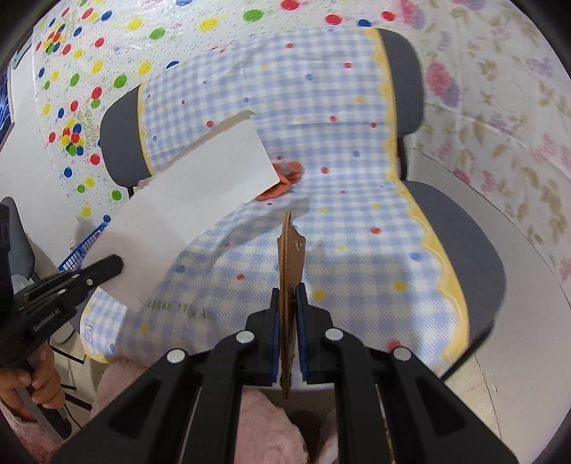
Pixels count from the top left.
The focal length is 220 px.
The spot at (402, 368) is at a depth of 58 mm.
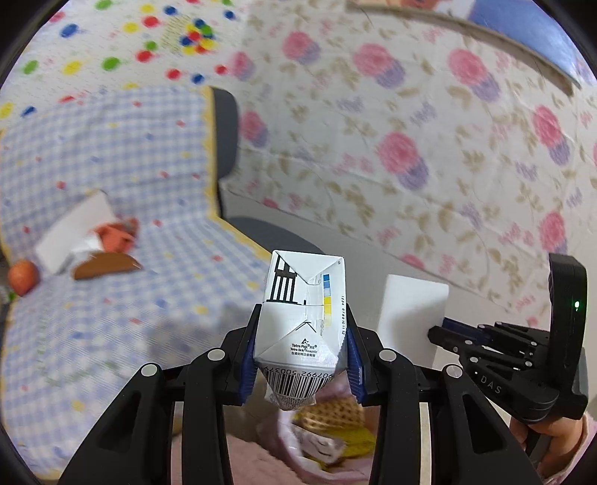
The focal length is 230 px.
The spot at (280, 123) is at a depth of 643 mm.
